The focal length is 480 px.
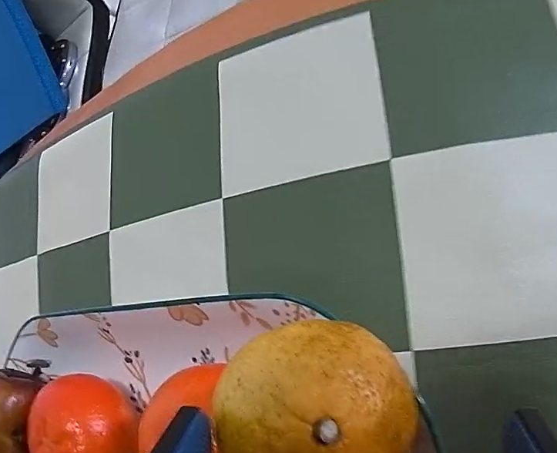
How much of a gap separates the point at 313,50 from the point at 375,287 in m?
0.113

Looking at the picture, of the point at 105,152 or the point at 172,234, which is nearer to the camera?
the point at 172,234

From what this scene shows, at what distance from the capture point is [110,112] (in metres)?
0.277

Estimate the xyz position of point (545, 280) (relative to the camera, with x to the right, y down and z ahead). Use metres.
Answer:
(0.094, 0.017, 0.149)

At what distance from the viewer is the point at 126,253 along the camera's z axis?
24.9 cm

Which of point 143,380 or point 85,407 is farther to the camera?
point 143,380

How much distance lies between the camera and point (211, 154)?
23.0 centimetres

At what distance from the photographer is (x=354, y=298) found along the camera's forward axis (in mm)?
183

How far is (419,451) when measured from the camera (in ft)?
0.449

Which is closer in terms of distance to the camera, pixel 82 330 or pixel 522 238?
pixel 522 238

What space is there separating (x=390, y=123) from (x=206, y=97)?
0.100 m

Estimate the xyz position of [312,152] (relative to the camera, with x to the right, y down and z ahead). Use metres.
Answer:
(0.014, -0.032, 0.203)

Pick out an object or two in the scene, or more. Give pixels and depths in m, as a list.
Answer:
- yellow orange (317, 421): 0.100 m
- green-and-cream checkered table (514, 229): 0.157 m

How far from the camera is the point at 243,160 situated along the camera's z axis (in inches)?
8.65

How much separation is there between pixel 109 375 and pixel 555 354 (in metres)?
0.213

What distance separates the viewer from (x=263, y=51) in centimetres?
22.6

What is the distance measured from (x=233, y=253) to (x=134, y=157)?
91 mm

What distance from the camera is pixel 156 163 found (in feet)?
0.815
